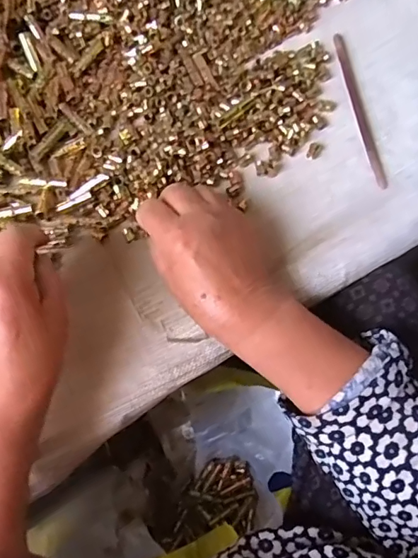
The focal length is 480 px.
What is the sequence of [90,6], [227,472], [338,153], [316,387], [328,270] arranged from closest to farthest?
[316,387] < [328,270] < [338,153] < [90,6] < [227,472]

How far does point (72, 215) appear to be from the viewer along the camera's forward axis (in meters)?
0.400

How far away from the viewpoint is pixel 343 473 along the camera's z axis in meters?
0.333

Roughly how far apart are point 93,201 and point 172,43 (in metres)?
0.164

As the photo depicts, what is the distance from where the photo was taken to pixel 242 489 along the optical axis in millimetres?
599

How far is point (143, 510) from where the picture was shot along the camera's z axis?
623mm

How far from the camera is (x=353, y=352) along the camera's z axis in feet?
1.076

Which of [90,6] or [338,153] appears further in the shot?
[90,6]

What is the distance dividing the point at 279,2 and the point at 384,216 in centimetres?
22.1

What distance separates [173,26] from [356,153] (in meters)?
0.199

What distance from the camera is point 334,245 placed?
381 millimetres

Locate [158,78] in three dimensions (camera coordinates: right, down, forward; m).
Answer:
(-0.044, -0.172, 0.430)

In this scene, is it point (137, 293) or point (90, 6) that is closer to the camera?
point (137, 293)

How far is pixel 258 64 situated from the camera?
1.430ft

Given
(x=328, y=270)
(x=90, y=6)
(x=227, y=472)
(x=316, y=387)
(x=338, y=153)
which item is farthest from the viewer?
(x=227, y=472)

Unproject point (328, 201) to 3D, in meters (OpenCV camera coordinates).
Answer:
(0.098, -0.062, 0.398)

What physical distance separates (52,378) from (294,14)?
37.3 cm

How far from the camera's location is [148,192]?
394 millimetres

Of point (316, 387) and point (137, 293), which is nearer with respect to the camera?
point (316, 387)

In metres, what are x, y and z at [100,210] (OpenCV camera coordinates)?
(-0.088, -0.055, 0.400)

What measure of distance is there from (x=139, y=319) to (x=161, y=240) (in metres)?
0.070

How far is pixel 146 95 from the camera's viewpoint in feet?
1.392

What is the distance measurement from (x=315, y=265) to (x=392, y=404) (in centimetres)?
11.9
